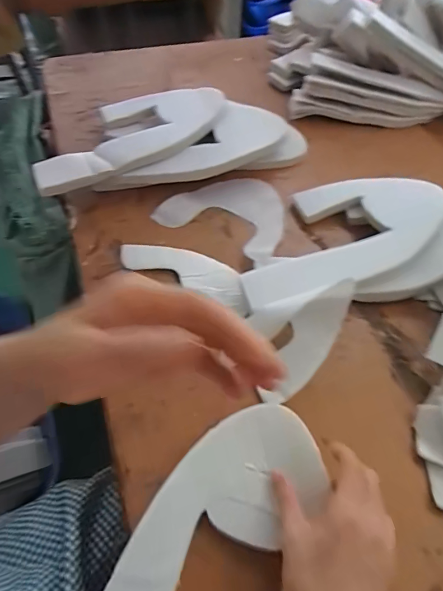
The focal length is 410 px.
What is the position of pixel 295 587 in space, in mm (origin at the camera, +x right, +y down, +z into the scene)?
(57, 208, 338)

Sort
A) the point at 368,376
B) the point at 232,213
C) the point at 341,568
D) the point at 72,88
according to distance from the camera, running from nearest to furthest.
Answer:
the point at 341,568, the point at 368,376, the point at 232,213, the point at 72,88

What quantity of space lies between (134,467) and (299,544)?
0.553ft

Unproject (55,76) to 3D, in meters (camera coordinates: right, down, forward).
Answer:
(-0.336, -0.456, 0.808)

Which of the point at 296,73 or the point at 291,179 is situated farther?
the point at 296,73

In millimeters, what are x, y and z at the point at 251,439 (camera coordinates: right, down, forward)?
(32, 135, 433)

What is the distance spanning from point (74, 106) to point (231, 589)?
778 millimetres

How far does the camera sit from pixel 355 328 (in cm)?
52.3

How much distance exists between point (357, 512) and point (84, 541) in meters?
0.287

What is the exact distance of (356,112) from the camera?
73.5cm

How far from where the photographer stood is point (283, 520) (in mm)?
373

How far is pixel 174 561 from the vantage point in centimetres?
38.3

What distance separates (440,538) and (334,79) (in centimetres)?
70.4

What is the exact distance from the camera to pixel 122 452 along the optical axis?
440 mm

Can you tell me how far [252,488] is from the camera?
1.348ft

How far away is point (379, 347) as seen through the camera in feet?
1.677

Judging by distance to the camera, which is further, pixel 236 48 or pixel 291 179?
pixel 236 48

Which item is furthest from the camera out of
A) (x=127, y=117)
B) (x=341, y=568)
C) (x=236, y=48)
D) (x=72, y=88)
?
(x=236, y=48)

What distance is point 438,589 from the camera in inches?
15.31

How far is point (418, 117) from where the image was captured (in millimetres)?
735

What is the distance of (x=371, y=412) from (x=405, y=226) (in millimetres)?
250

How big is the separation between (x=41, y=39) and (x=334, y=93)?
193.8 centimetres

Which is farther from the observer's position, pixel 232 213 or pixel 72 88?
pixel 72 88
